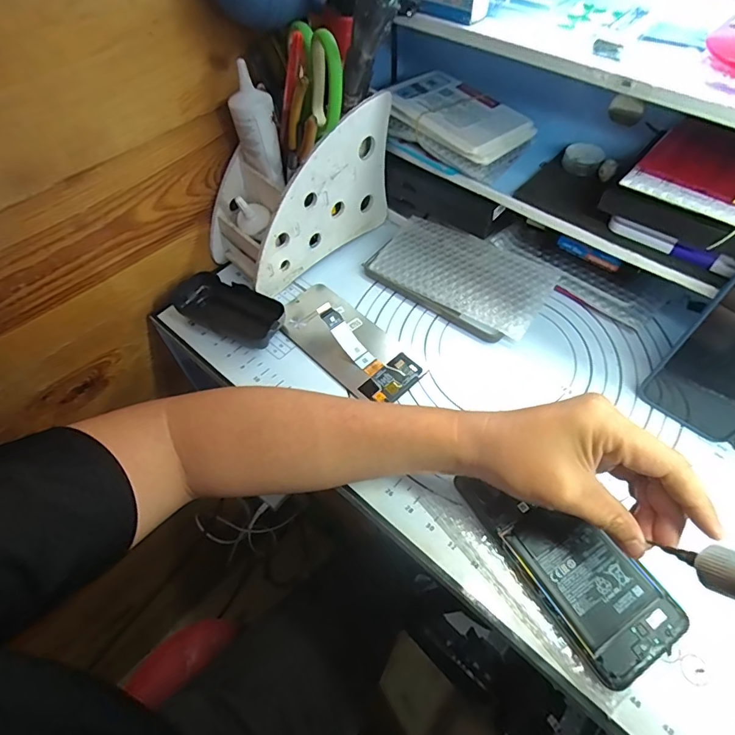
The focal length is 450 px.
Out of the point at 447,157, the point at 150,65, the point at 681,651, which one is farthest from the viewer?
the point at 447,157

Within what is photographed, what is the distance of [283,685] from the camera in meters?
0.508

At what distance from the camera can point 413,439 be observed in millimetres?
305

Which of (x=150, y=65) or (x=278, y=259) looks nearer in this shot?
(x=150, y=65)

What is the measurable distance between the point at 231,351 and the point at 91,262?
13.7cm

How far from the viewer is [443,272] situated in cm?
45.8

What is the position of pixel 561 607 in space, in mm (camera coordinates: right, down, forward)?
(126, 157, 296)

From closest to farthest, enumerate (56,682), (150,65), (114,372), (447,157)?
(56,682), (150,65), (447,157), (114,372)

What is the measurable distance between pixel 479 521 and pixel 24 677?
0.896ft

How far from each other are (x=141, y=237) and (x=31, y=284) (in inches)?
3.72

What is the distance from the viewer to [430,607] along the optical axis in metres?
0.621

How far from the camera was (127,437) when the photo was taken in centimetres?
30.3

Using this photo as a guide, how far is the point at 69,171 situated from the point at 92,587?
2.053 feet

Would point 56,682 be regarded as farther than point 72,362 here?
No

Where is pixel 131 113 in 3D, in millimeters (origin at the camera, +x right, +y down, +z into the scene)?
(-176, -190, 338)

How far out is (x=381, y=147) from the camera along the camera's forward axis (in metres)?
0.450

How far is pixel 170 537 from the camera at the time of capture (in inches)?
28.77

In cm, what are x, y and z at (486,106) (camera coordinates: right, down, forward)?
(11.3, -25.0, 43.3)

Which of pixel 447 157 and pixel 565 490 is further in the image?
pixel 447 157

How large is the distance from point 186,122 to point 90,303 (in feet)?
0.583

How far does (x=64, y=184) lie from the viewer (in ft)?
1.101

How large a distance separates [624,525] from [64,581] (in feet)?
1.049

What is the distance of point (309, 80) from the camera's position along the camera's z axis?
0.349 meters
